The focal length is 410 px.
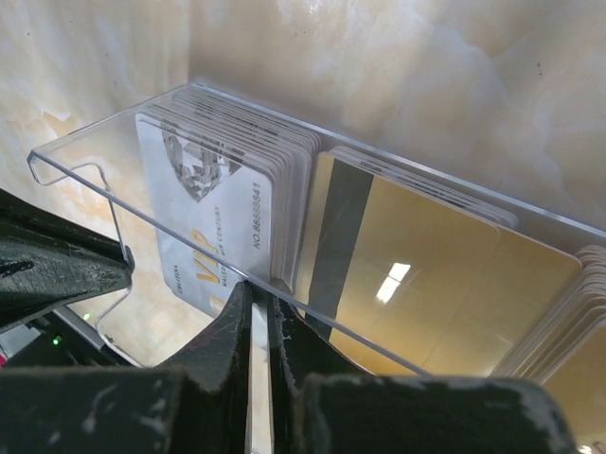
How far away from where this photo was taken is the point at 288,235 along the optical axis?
130 mm

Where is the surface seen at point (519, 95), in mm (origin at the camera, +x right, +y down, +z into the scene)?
(49, -30, 97)

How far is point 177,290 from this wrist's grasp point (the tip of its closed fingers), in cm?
4.8

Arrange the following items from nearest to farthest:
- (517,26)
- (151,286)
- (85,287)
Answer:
1. (517,26)
2. (85,287)
3. (151,286)

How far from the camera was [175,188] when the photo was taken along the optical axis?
0.132 m

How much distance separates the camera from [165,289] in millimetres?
253

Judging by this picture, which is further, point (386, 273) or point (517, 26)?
point (386, 273)

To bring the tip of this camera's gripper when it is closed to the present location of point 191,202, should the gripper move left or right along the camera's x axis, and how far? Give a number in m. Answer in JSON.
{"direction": "left", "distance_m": 0.022}

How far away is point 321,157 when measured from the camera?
121mm

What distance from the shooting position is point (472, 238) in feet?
0.359

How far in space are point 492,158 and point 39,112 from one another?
0.736ft

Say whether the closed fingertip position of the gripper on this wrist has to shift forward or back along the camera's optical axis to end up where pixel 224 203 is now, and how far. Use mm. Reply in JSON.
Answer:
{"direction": "back", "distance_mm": 25}

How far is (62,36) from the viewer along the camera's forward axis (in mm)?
168

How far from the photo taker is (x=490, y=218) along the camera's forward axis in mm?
107

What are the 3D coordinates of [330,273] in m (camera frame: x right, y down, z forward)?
(0.010, 0.017, 0.146)

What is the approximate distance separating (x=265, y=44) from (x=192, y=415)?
0.365 feet

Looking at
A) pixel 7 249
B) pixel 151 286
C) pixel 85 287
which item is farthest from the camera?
pixel 151 286

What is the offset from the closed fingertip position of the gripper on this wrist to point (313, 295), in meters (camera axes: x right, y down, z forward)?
(0.019, 0.005, 0.009)

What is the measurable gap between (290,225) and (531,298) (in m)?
0.069

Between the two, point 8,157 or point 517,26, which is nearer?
point 517,26

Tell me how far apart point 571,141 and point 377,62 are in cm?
4.9

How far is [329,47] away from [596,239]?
83 millimetres

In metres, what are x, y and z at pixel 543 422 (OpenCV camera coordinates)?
(0.018, 0.015, 0.032)

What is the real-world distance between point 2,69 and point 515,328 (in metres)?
0.265

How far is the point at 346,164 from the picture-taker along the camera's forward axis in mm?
118

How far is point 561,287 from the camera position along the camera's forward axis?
10.3 centimetres
